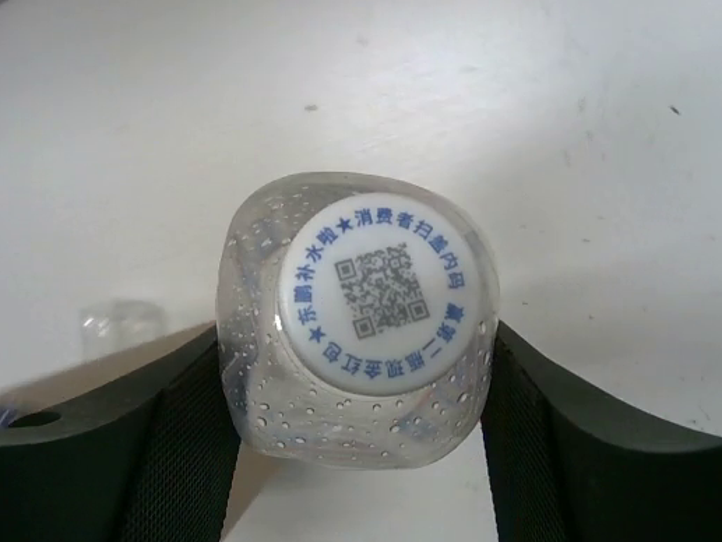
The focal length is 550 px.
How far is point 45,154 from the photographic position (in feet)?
2.024

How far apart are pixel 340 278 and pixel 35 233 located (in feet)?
2.148

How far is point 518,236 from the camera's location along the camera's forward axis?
467mm

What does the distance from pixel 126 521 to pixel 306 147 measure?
46.4cm

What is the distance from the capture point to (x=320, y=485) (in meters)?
0.566

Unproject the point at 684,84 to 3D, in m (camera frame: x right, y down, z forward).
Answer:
(0.254, -0.146, 0.411)

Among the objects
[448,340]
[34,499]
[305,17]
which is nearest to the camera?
[34,499]

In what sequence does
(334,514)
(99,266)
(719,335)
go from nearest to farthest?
1. (719,335)
2. (334,514)
3. (99,266)

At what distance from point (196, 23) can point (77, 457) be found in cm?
55.4

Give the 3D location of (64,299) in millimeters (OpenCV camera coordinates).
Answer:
(-337, 33, 637)

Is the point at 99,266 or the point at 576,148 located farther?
the point at 99,266

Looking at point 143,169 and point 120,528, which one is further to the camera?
point 143,169

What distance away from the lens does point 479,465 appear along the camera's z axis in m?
0.509

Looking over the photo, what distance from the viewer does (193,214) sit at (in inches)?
22.32

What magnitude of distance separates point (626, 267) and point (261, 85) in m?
0.369

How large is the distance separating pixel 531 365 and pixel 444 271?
0.025m

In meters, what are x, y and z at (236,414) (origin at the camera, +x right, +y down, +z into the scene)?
(-0.027, 0.031, 0.120)

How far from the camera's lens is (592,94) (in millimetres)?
433

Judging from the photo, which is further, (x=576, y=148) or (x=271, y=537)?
(x=271, y=537)

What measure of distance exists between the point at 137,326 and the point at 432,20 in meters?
0.436

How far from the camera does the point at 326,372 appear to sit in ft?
0.304

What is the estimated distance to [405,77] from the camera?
0.479 metres

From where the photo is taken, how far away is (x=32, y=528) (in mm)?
62
